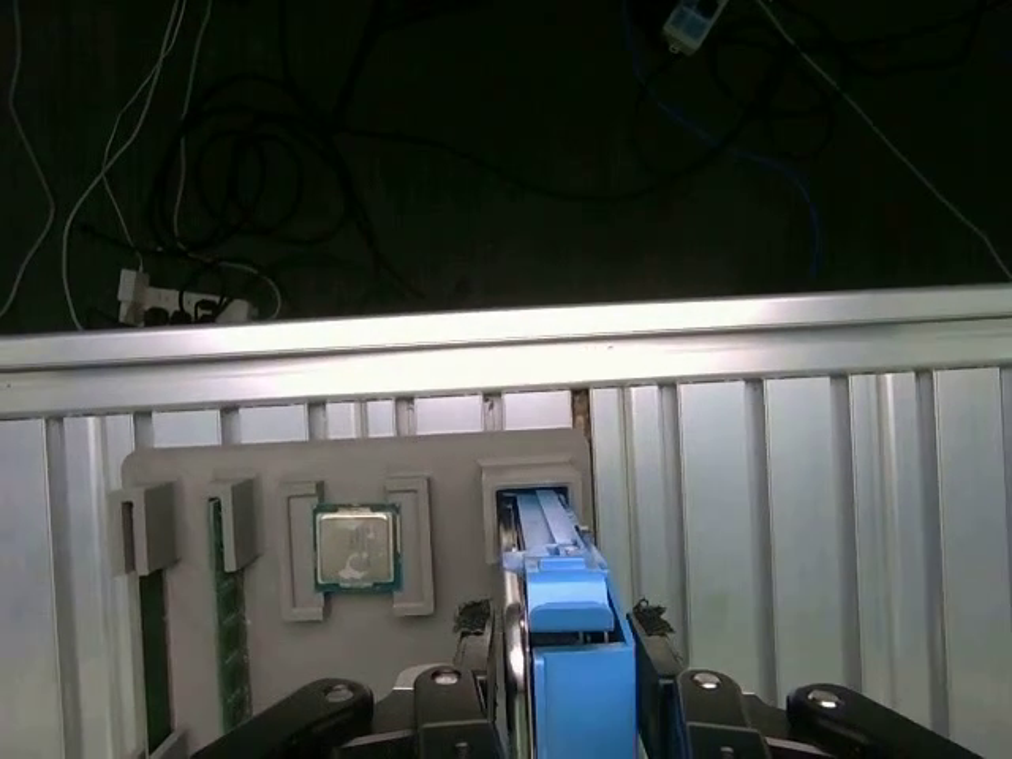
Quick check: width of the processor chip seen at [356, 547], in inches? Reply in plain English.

The processor chip seen at [356, 547] has a width of 1.4in.

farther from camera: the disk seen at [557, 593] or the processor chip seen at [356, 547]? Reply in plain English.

Given the disk seen at [557, 593] and the processor chip seen at [356, 547], the farther one from the lens is the processor chip.

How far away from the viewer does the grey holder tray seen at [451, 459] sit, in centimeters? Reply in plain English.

The depth of the grey holder tray seen at [451, 459] is 27.2cm.

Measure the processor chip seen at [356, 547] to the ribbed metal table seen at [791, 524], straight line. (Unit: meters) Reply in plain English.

From the processor chip seen at [356, 547] to the ribbed metal table seen at [791, 524] it is 0.192m.

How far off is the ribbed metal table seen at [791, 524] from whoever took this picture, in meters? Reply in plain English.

In this image, the depth of the ribbed metal table seen at [791, 524] is roughly 0.281m.

